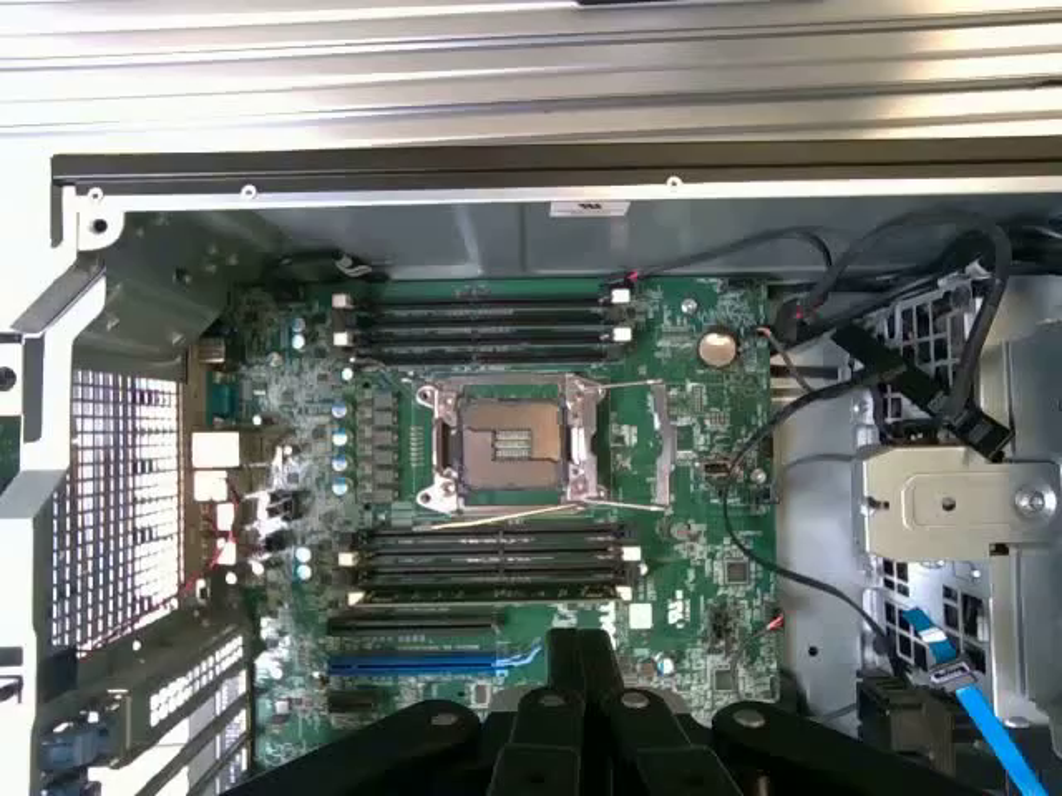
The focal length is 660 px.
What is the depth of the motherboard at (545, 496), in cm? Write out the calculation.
Physical size ≈ 26.4 cm
Opposite edges: (234, 530), (721, 478)
Size in pixels = sqrt((721 - 234)^2 + (530 - 478)^2) = 490 px
Depth = focal length * physical size / size in pixels = 660 * 26.4 / 490 = 35.6 cm
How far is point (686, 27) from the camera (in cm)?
39.0
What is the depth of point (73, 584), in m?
0.241
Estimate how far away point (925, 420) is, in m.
0.308
